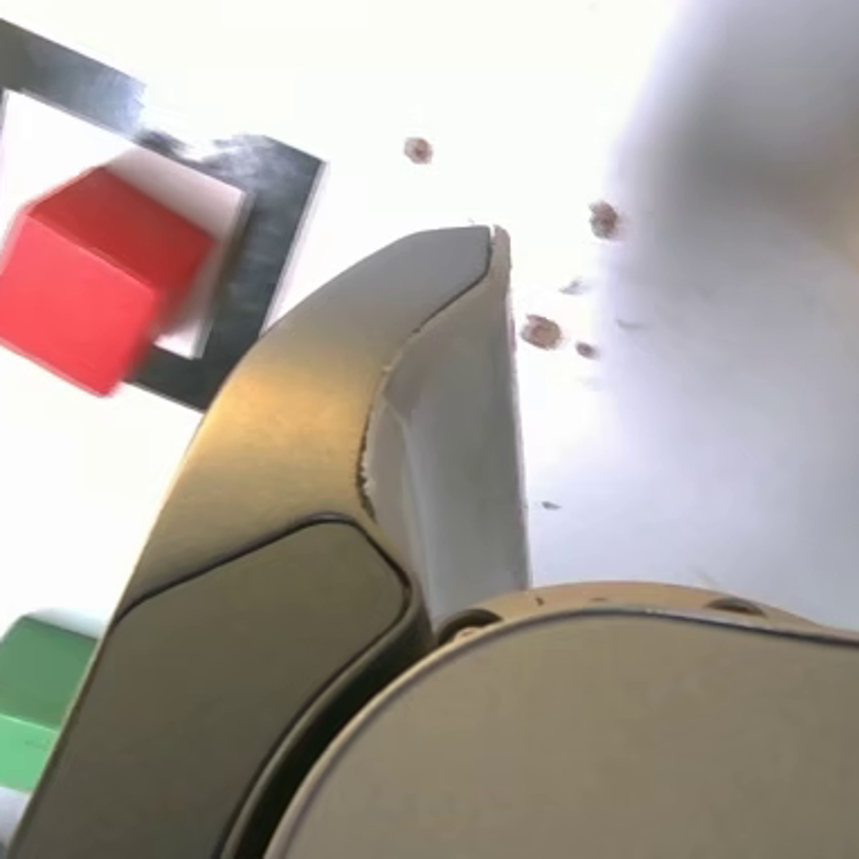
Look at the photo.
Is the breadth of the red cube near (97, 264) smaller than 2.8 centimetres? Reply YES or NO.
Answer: NO
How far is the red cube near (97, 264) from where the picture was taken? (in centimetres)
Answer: The camera sees the red cube near (97, 264) at a depth of 22.0 centimetres.
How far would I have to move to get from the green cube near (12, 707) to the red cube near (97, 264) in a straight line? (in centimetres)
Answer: The straight-line distance between the green cube near (12, 707) and the red cube near (97, 264) is 18.3 centimetres.
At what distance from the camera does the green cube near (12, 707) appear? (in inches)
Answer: The green cube near (12, 707) has a depth from the camera of 11.9 inches.
